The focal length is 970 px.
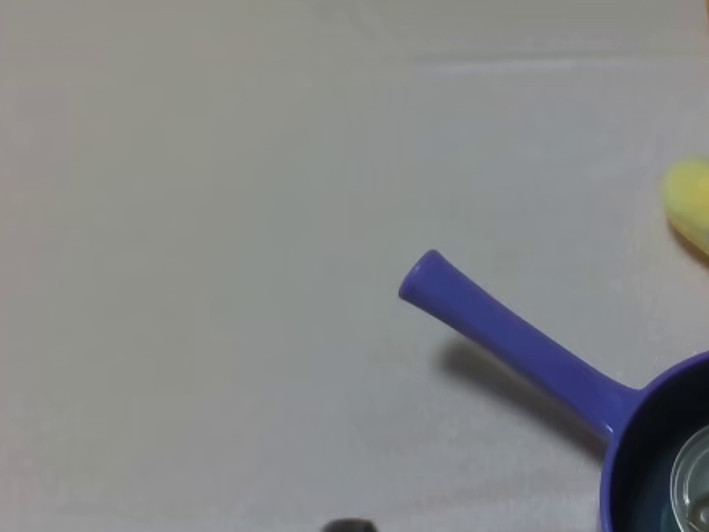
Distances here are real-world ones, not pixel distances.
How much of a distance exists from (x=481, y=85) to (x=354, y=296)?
147mm

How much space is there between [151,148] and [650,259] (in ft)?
0.814

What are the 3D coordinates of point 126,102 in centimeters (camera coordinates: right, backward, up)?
(-11.7, -51.5, 8.4)

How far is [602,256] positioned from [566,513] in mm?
127

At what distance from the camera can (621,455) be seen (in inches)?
13.66

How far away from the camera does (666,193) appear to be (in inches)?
17.04

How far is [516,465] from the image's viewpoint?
1.249ft

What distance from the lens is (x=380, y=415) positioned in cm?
39.9

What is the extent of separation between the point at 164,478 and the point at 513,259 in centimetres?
17.8

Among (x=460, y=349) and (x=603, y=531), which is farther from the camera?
(x=460, y=349)

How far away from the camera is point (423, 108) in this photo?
1.645 feet

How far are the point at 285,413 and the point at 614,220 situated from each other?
178 millimetres

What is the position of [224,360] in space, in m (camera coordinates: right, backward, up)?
(-0.055, -0.420, -0.040)

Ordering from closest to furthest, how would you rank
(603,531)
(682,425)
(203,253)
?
(603,531), (682,425), (203,253)

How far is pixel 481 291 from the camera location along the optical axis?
0.371 meters

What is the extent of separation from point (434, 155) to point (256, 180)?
0.290 ft

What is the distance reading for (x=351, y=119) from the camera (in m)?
0.500

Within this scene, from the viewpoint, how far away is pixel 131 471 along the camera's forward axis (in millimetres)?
393

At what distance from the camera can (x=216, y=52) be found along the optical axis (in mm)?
533

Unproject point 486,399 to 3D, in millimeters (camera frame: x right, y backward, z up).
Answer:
(54, -399, -55)

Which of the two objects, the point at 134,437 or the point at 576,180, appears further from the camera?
the point at 576,180

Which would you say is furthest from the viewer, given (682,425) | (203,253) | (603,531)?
(203,253)

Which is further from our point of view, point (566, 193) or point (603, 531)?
point (566, 193)
